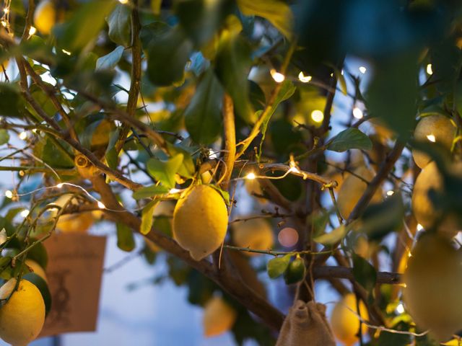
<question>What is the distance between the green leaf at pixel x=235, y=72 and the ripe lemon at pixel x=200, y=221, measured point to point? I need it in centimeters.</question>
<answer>About 19.2 cm.</answer>
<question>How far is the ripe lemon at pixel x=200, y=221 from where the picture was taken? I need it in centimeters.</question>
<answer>Looks like 86.3 cm.</answer>
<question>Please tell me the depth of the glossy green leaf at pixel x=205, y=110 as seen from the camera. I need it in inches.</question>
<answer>It's roughly 32.2 in from the lens.</answer>
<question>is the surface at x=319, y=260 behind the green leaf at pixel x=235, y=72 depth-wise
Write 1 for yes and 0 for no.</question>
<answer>1</answer>
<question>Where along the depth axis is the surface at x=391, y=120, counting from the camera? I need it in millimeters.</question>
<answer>I'd estimate 638 mm.</answer>
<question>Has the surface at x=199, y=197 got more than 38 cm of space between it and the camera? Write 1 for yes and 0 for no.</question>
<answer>1</answer>
